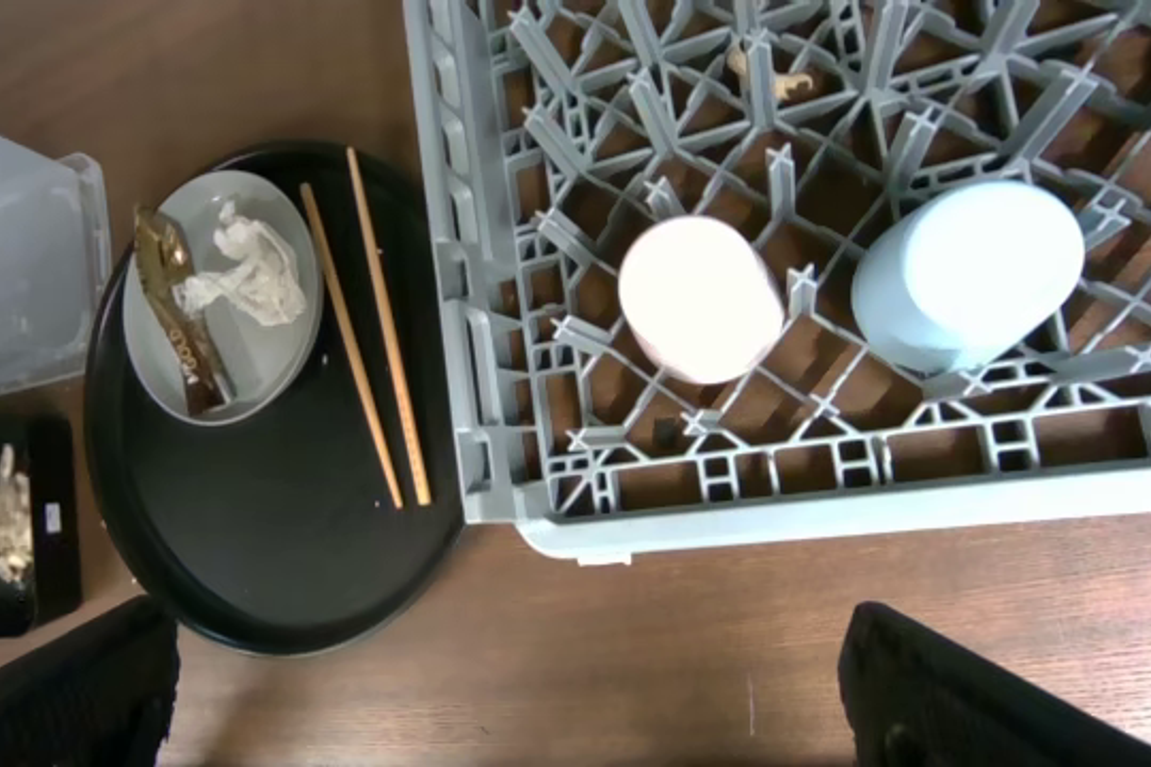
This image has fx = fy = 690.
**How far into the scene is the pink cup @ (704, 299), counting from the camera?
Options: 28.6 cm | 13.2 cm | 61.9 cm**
28.6 cm

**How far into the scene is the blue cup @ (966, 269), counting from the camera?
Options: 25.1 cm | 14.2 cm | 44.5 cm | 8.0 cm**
25.1 cm

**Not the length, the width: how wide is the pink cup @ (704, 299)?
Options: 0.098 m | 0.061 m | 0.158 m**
0.061 m

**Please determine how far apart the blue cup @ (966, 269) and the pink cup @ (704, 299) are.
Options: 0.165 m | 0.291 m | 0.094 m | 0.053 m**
0.094 m

